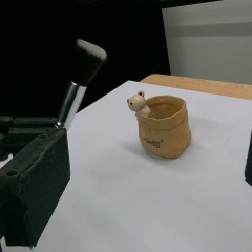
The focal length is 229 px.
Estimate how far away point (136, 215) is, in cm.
28.9
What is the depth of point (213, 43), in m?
1.478
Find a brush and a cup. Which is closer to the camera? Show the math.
Brush: at (86, 63), depth ≈ 17.1 cm
Cup: at (165, 128), depth ≈ 32.5 cm
Compare the depths: 17.1 < 32.5
Closer: brush
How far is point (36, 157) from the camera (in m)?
0.073
